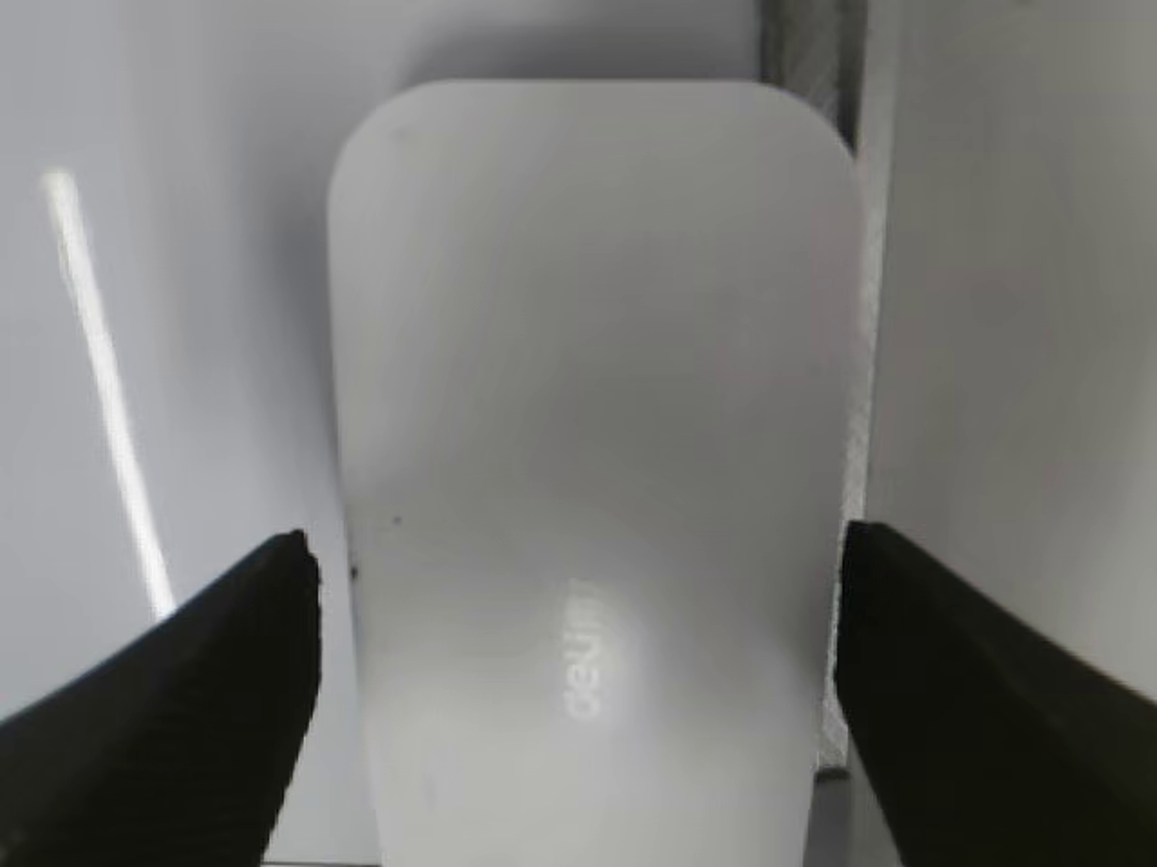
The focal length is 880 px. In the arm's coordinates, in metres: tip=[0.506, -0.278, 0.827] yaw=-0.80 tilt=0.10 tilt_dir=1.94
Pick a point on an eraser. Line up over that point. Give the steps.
Eraser: pixel (590, 470)
Spot straight below the gripper: (574, 586)
Error right in the picture ≈ 0.002 m
Error up in the picture ≈ 0.018 m
Picture right, in the arm's axes = (cos(yaw), sin(yaw)) = (cos(-0.80), sin(-0.80)) = (0.697, -0.717)
Picture up, in the arm's axes = (-sin(yaw), cos(yaw)) = (0.717, 0.697)
Move = error right · picture right + error up · picture up = 0.002 · (0.697, -0.717) + 0.018 · (0.717, 0.697) = (0.014, 0.011) m
New position = tip + move = (0.506, -0.278) + (0.014, 0.011) = (0.520, -0.267) m
Distance to move = √(0.014² + 0.011²) = 0.018 m
Already lined up (within 0.02 m)? 0.018 < 0.02, so yes
